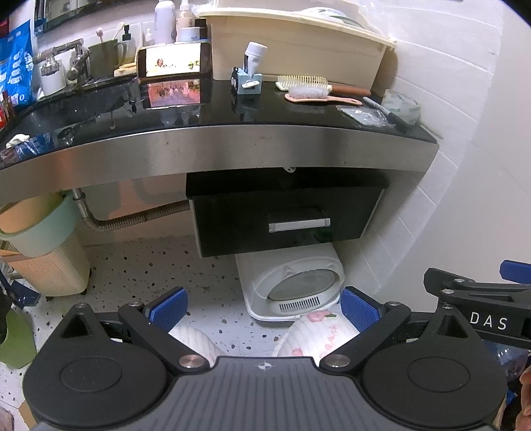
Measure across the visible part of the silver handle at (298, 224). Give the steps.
True size ≈ 14.7 cm
Edge pixels: (268, 228), (330, 221)
Apparent size = √((330 - 268)² + (228 - 221)²) = 62 px
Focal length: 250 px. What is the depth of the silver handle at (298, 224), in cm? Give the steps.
Distance = focal length · true size / apparent size = 250 · 14.7 / 62 = 59.3 cm
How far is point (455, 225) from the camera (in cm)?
38.7
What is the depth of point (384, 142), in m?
0.372
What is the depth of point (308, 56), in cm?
41.8
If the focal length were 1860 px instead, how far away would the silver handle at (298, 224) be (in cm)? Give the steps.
Distance = focal length · true size / apparent size = 1860 · 14.7 / 62 = 441.0 cm
